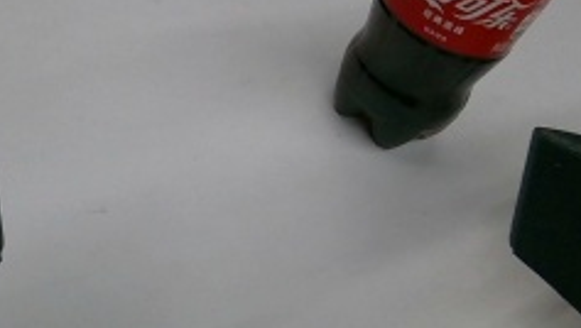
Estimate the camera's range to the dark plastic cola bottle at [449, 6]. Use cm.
20.8 cm
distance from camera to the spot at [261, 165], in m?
0.238 m
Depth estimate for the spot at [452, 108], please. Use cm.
25.5 cm
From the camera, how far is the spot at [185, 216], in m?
0.210 m
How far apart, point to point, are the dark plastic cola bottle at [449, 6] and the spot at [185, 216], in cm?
13.0 cm
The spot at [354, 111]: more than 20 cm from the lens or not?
yes
